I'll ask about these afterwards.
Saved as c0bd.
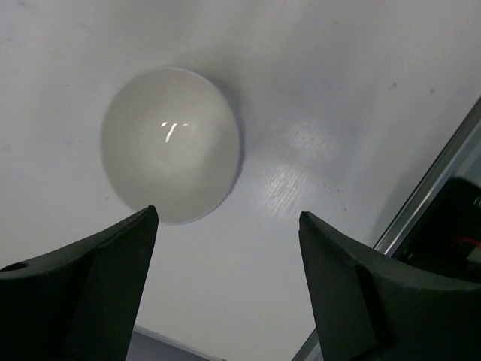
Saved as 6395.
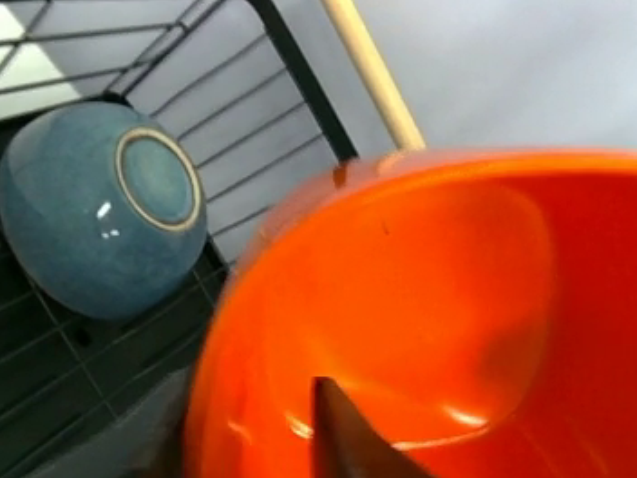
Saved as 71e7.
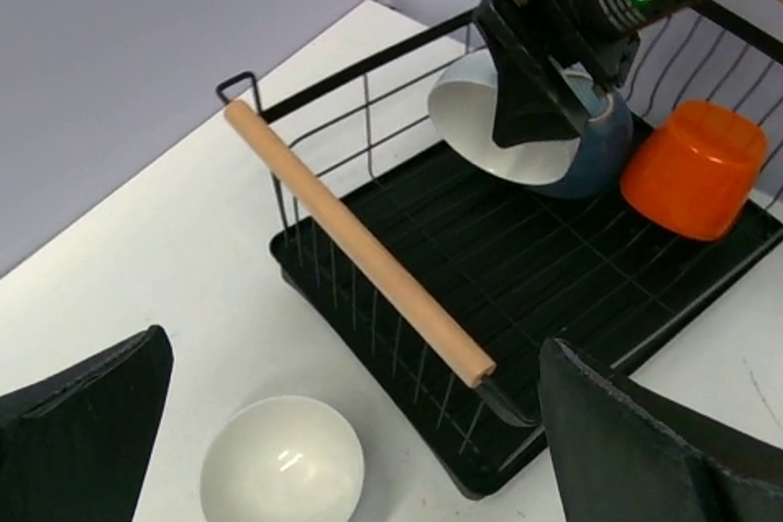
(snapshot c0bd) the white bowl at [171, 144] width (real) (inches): 5
